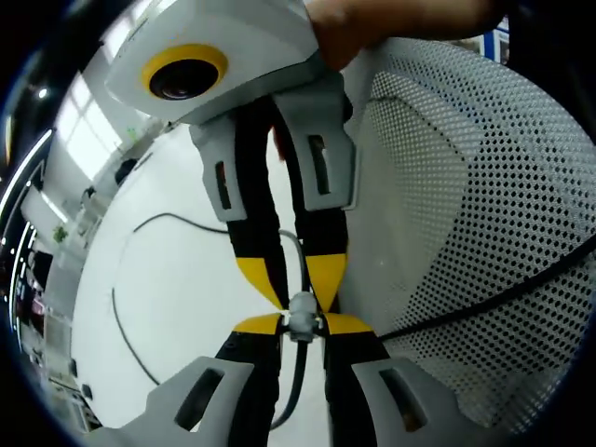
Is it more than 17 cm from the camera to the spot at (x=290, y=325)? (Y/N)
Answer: N
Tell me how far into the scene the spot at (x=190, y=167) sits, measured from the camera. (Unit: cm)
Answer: 53.4
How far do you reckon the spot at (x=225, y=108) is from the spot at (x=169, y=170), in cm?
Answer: 69.8
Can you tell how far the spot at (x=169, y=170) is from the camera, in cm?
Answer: 59.0
